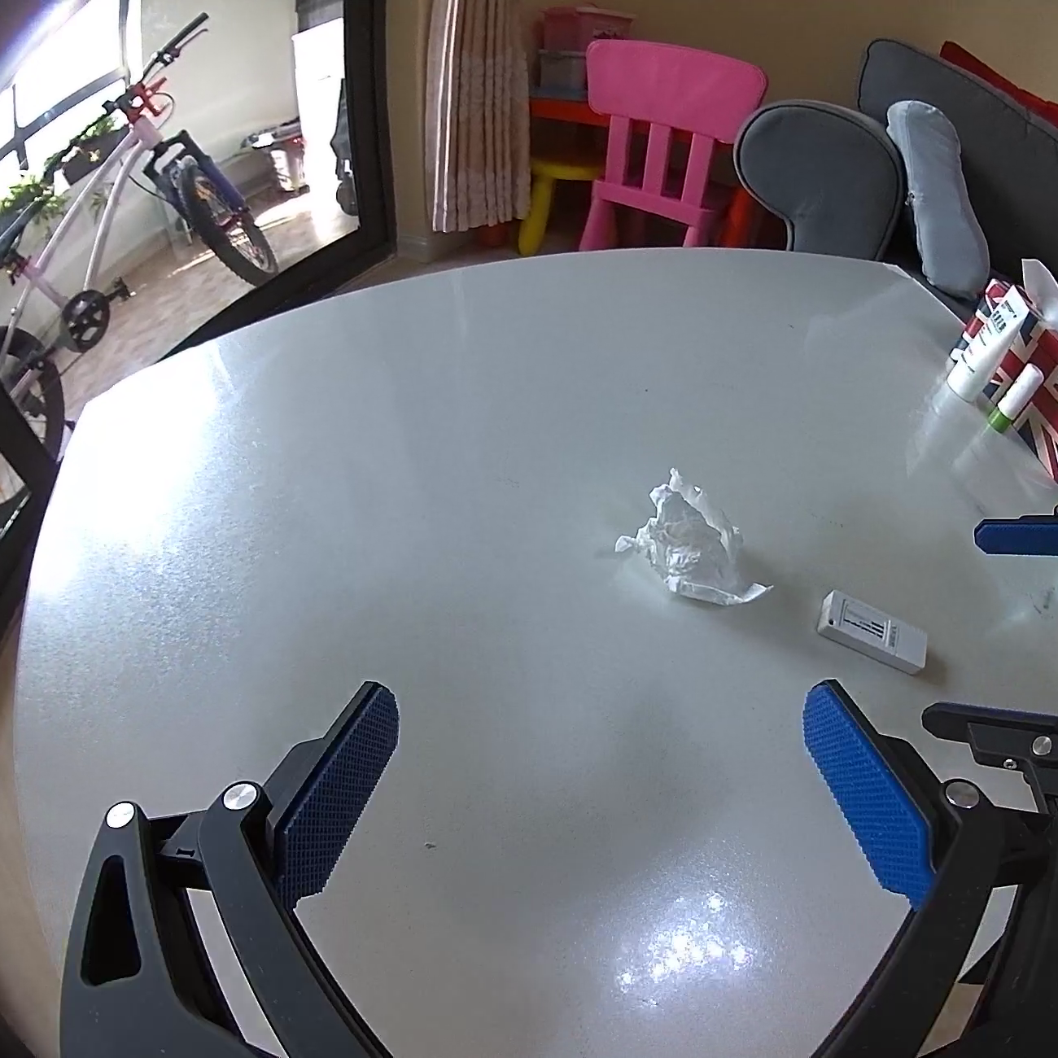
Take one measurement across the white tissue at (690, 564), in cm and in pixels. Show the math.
Real size ≈ 3.8 cm
Endpoints: (670, 589), (728, 520)
Size in the image = sqrt((728 - 670)^2 + (589 - 520)^2) = 90 px
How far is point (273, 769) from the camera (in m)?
0.15
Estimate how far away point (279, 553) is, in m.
0.20
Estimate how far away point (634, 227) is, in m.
1.13
